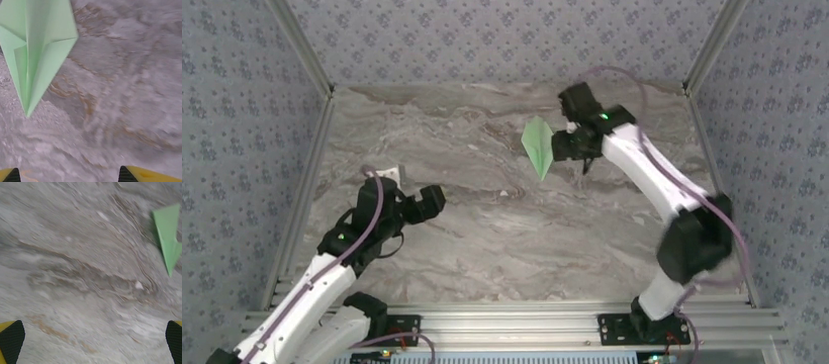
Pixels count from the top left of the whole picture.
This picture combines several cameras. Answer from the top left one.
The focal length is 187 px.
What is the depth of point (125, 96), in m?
0.265
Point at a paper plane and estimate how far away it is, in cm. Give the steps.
Location: (33, 43)
Endpoints: (5, 58), (77, 32)
Size in the image = √((77 - 5)² + (58 - 32)²) = 77 px
True size ≈ 11.0 cm
Depth = focal length · true size / size in the image = 187 · 11.0 / 77 = 26.7 cm
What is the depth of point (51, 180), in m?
0.261
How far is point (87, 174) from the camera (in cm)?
26.2
